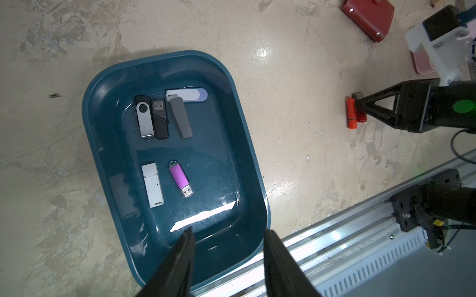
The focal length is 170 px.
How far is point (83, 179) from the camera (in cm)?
21.7
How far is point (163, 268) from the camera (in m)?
0.062
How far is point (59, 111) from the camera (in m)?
0.214
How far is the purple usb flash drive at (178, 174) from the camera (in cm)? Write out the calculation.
Physical size ≈ 5.4 cm
Edge pixels: (171, 161), (189, 195)
Size in pixels = sqrt((189 - 171)^2 + (195 - 161)^2) = 38 px
Depth = focal length * physical size / size in pixels = 170 * 5.4 / 38 = 24.2 cm
